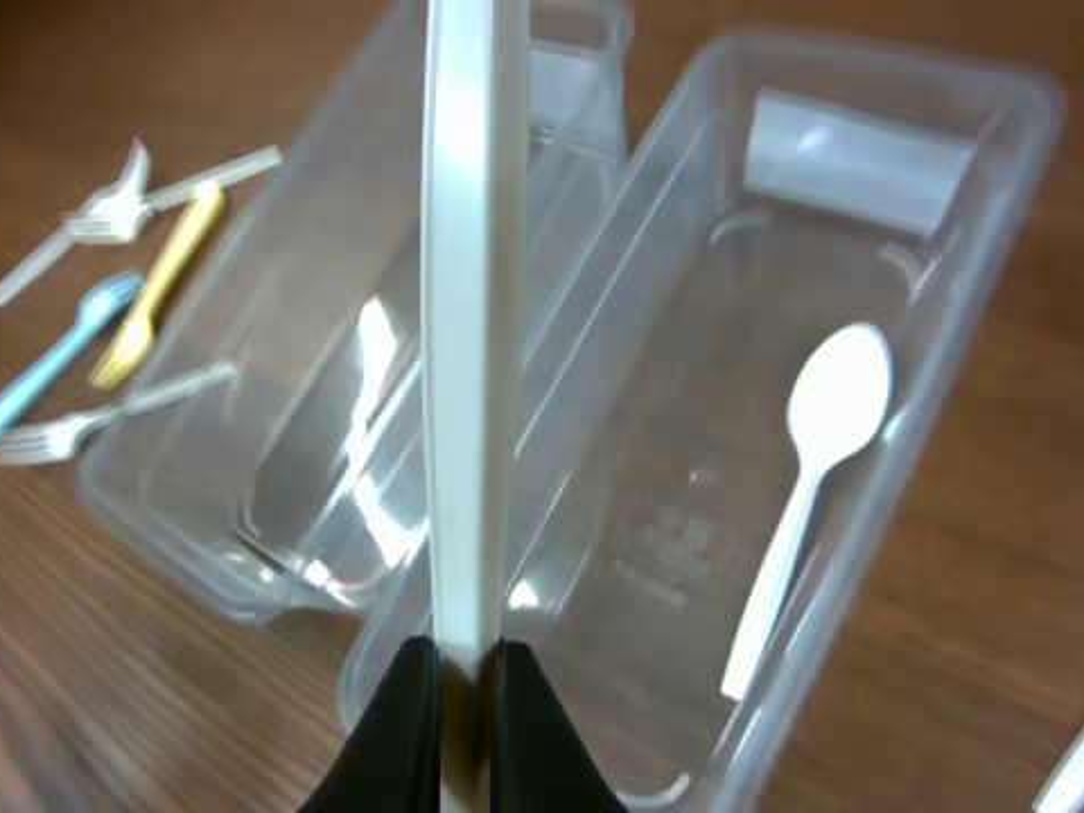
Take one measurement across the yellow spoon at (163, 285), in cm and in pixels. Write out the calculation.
True size ≈ 15.5 cm
Edges: (105, 387), (218, 189)
Size in the image = sqrt((218 - 105)^2 + (387 - 189)^2) = 228 px
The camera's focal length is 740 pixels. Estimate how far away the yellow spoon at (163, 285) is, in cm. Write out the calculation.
Depth = focal length * true size / size in the image = 740 * 15.5 / 228 = 50.3 cm
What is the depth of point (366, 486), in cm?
39.2
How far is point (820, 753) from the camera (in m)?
0.286
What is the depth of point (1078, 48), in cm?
35.9
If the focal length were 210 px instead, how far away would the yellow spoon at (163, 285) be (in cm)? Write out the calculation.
Depth = focal length * true size / size in the image = 210 * 15.5 / 228 = 14.3 cm
